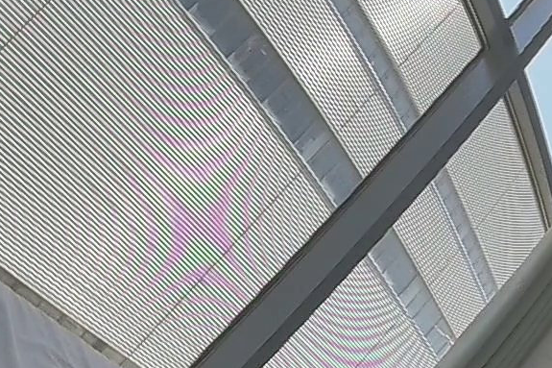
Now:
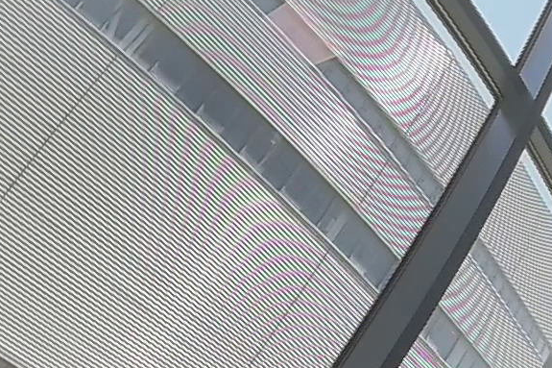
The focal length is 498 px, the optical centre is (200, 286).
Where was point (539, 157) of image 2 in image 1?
[513, 109]
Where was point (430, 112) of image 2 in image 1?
[425, 49]
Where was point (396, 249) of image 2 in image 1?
[363, 175]
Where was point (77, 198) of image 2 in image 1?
[42, 79]
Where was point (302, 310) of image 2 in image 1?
[253, 219]
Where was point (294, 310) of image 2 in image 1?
[245, 218]
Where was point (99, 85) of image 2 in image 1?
out of view
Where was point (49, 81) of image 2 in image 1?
out of view
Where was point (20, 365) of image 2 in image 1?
out of view
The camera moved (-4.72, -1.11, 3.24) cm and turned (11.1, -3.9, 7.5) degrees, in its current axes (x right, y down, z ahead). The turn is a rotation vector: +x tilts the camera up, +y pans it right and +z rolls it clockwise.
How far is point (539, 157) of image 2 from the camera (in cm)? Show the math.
In image 1: (513, 109)
Lens distortion: too large to triangulate
Depth ≈ 164.4 cm
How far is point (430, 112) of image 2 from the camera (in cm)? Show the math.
In image 1: (425, 49)
Lens distortion: too large to triangulate
Depth ≈ 149.8 cm
